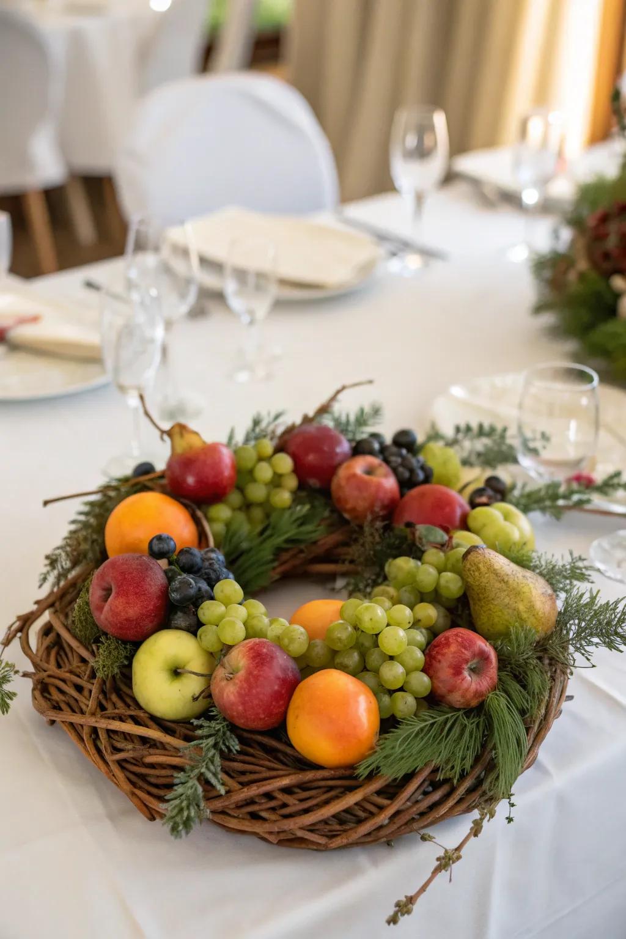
The pine needle sprig at pixel (198,773) has a depth from the camera of 1.15 m.
The estimated distance from the bunch of green grapes at pixel (245,623) to the pine needle sprig at pixel (198,773) is 0.14 m.
Measured in 3D, the distance from the wine glass at pixel (175,295) to the white plate at pixel (290,289) is 0.24 m.
From the lens, the folded napkin at pixel (291,245) is about 1.95 m away.
The real-world distance between the folded napkin at pixel (291,245) and the spot at (452,321) is approximately 0.25 m.
From the camera's viewpoint, the closer of the bunch of green grapes at pixel (245,623) and the wine glass at pixel (175,295) is the bunch of green grapes.
The segment joining the spot at (129,762) and the spot at (258,518) has a length of 0.30 m.
